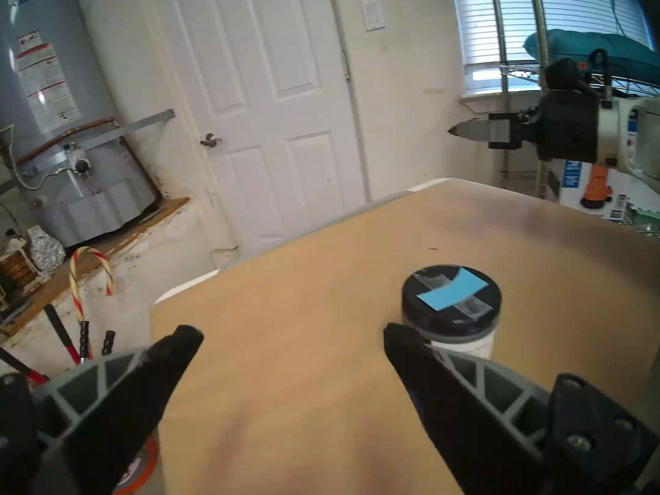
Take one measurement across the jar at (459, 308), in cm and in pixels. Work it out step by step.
True size ≈ 6.8 cm
Endpoints: (401, 295), (498, 317)
Apparent size = sqrt((498 - 401)^2 + (317 - 295)^2) = 99 px
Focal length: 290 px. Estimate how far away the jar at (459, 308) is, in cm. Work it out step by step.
Depth = focal length * true size / apparent size = 290 * 6.8 / 99 = 19.9 cm
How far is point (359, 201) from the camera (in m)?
1.39
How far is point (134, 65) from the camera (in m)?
1.34
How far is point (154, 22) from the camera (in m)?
1.20
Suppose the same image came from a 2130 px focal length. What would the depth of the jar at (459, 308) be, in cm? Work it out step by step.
Depth = focal length * true size / apparent size = 2130 * 6.8 / 99 = 146.3 cm
